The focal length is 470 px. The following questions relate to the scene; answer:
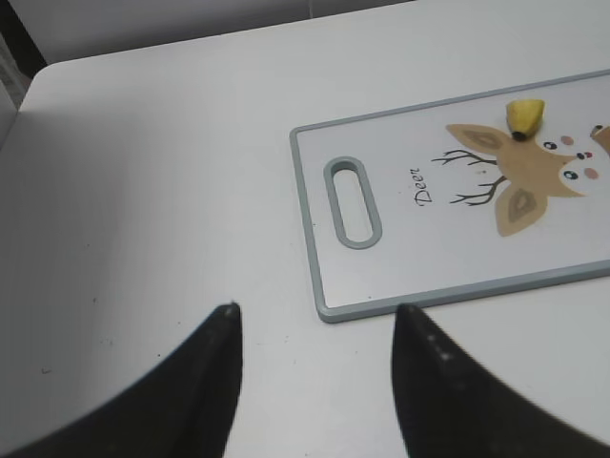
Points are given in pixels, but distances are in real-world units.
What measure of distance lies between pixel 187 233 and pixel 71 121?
247 millimetres

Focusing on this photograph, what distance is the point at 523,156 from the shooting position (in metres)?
0.436

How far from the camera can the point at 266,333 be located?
35.7 cm

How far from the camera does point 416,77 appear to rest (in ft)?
1.751

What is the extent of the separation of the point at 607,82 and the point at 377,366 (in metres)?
0.391

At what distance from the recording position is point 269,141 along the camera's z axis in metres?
0.496

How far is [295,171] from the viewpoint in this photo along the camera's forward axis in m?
0.458

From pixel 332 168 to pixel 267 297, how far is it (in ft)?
0.483

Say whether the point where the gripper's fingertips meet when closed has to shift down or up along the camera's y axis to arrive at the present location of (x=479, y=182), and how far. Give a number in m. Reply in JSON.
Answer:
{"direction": "up", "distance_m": 0.063}

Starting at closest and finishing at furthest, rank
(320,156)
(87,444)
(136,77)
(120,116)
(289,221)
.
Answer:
(87,444) < (289,221) < (320,156) < (120,116) < (136,77)

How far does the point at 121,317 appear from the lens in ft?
1.252

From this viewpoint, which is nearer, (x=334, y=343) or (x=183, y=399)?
(x=183, y=399)

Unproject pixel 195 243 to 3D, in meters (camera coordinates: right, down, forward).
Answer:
(-0.098, 0.027, 0.420)

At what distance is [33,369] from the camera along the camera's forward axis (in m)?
0.361

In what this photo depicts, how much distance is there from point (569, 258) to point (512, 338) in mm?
84

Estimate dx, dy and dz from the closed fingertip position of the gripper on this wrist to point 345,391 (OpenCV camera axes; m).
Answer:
(0.025, 0.087, 0.204)

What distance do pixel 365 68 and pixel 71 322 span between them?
16.03 inches

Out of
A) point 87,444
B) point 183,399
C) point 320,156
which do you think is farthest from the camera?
point 320,156

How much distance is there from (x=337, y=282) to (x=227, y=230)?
0.117 m

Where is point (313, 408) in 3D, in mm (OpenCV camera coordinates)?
(5, 132, 319)

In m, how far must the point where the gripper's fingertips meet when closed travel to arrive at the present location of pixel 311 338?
0.239

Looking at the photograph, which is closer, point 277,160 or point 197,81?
point 277,160

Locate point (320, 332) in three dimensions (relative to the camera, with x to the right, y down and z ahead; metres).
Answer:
(0.011, 0.090, 0.353)

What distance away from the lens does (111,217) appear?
0.453 m

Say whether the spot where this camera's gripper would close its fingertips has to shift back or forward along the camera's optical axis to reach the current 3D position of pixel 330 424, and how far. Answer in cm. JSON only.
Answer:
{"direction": "forward", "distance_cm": 19.2}

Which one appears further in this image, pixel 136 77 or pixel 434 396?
pixel 136 77

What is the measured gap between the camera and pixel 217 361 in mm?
101
